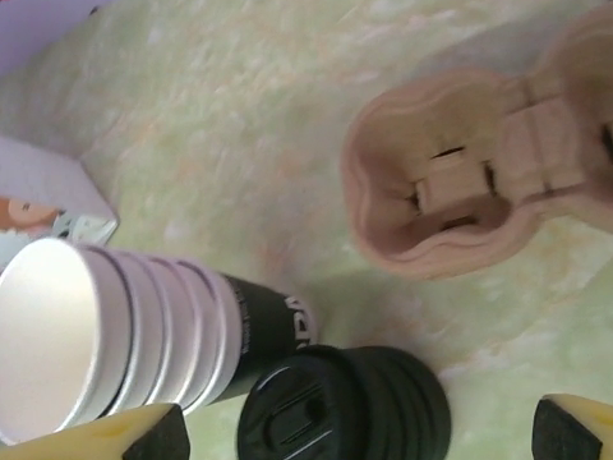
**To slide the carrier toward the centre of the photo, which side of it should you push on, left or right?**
right

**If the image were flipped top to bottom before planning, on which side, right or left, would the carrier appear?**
right

